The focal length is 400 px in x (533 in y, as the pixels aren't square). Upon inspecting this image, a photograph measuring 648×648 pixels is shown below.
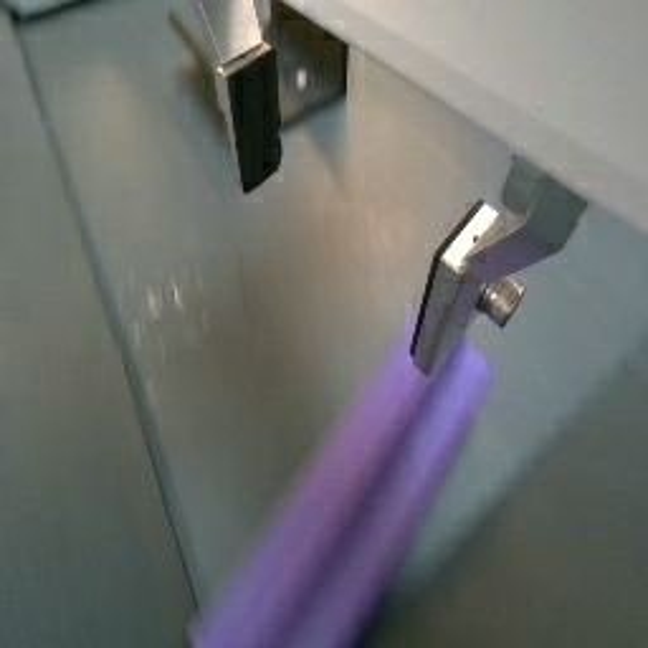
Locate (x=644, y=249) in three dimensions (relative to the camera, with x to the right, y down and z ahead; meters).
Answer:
(0.215, -0.037, 0.257)

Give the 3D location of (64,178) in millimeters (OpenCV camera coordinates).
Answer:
(-194, -84, 301)

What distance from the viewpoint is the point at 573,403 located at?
0.210 meters

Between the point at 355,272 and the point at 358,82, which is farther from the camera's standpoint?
the point at 358,82

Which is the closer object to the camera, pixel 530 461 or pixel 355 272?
pixel 530 461

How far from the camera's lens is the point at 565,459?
0.578 feet

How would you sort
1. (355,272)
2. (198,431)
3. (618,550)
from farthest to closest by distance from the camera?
(355,272), (198,431), (618,550)

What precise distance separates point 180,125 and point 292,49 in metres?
0.117

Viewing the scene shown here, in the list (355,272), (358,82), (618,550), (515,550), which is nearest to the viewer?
(618,550)

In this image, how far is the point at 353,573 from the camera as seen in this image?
0.489ft

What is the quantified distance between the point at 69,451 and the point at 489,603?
6.81 inches

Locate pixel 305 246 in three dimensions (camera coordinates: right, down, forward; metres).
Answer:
(-0.008, -0.039, 0.264)

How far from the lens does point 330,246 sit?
26.4cm

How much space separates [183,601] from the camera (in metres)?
0.161

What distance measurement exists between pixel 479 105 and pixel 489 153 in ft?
0.883

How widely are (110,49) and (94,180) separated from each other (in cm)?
15.3

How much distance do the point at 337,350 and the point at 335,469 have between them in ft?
0.225

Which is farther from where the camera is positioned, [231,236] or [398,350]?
[231,236]

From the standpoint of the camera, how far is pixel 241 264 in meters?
0.259

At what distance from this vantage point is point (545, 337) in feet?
0.748

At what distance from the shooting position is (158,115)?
1.099ft

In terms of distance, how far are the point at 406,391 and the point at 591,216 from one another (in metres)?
0.193

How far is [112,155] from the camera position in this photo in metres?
0.312
